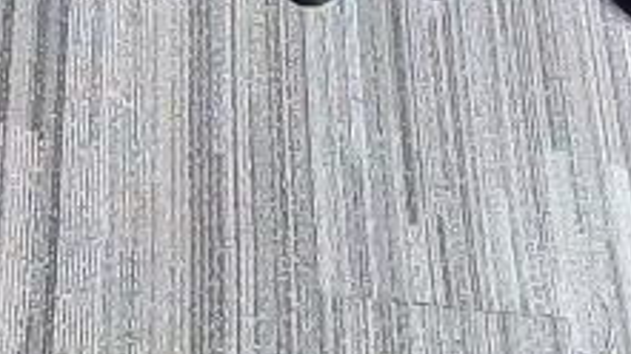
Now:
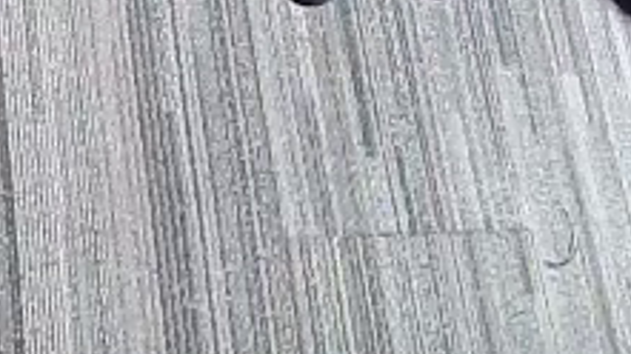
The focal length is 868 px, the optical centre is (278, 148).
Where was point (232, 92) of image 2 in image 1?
[282, 143]
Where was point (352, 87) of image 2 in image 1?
[401, 152]
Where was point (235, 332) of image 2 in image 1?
out of view
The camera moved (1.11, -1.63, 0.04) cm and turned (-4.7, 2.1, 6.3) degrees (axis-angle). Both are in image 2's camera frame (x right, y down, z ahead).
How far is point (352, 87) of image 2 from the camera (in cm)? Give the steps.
Same point in image 1: (401, 152)
Lens distortion: small
Corrected for the turn = (401, 152) rotated by (4.7, -2.1, -6.3) degrees = (365, 69)
Parallax in y = 69 - 87 = -18 px
Pixels from centre = 69 - 148 = -79 px
Depth = (focal length * move down - pixels from centre * move ahead) / parallax = (868 * (-1.63) - (-79) * 0.04) / (-18) = (-1414.84 - (-3.16)) / (-18) = -1411.68 / (-18) = 78.4 cm
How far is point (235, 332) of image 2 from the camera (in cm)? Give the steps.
Same point in image 1: out of view, so can't triangulate
Depth: about 65.3 cm
